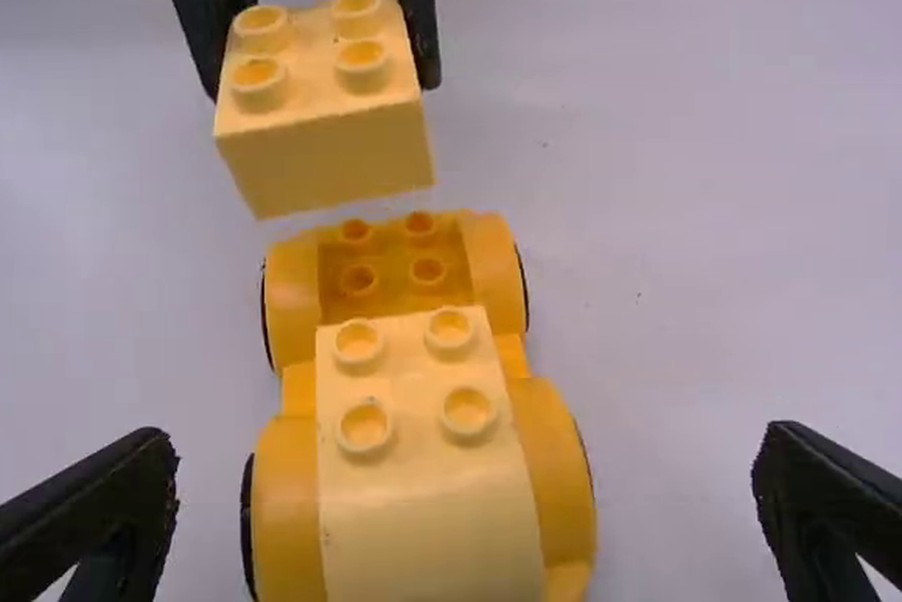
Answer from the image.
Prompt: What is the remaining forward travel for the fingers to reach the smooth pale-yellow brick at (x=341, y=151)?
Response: 2.2 centimetres

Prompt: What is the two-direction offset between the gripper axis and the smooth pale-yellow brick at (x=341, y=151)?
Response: 2.0 centimetres to the left; 4.3 centimetres up

